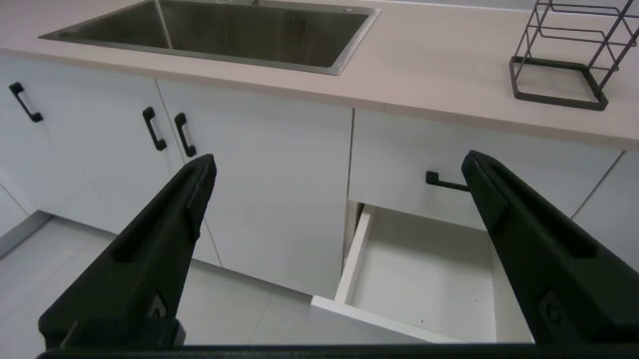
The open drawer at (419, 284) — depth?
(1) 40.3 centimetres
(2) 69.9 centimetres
(2)

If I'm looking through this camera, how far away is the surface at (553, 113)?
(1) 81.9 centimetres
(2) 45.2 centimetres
(2)

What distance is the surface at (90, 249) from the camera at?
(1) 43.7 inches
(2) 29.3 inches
(1)

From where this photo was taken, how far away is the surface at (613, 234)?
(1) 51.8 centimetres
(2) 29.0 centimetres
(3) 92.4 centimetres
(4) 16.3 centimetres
(1)

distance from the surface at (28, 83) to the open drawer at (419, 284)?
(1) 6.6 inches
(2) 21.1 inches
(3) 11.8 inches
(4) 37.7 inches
(4)

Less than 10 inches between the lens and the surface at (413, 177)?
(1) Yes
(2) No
(2)

